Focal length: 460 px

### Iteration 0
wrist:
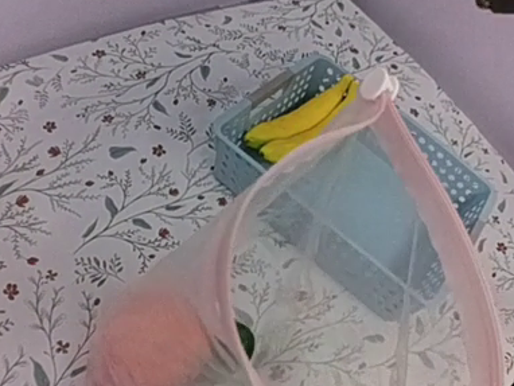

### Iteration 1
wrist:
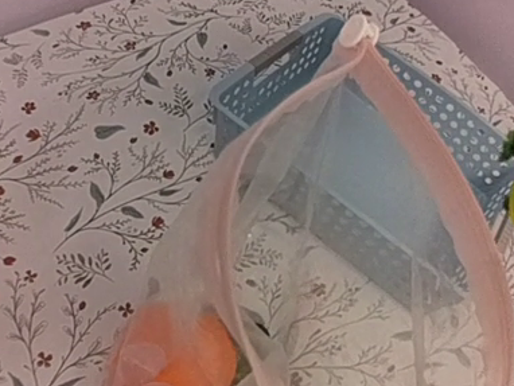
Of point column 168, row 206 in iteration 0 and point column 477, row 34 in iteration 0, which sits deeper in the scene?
Point column 477, row 34 in iteration 0, it's more distant.
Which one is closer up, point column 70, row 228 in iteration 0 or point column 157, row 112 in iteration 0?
Point column 70, row 228 in iteration 0 sits closer.
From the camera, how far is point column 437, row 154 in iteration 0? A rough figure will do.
It's 0.54 metres away.
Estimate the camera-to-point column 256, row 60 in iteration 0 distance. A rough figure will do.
Point column 256, row 60 in iteration 0 sits about 0.66 metres away.
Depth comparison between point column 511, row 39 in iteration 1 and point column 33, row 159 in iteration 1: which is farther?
Point column 511, row 39 in iteration 1 is the farther one.
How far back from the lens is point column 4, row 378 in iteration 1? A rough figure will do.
Point column 4, row 378 in iteration 1 sits about 0.32 metres away.
